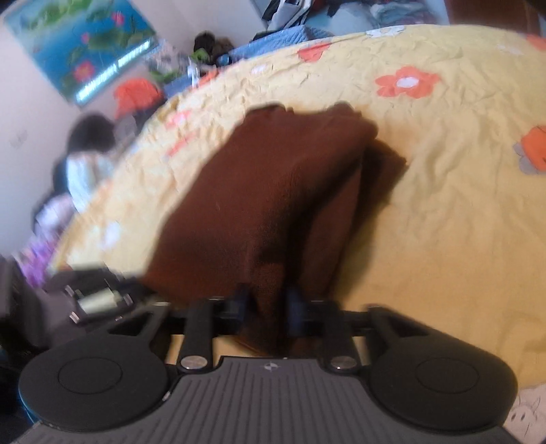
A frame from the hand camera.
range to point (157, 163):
507 mm
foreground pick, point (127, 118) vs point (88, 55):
Point (127, 118)
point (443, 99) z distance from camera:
231 mm
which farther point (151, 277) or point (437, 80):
Point (437, 80)
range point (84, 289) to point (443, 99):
485 mm
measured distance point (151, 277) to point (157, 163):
383 mm
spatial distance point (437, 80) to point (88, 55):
2647 mm
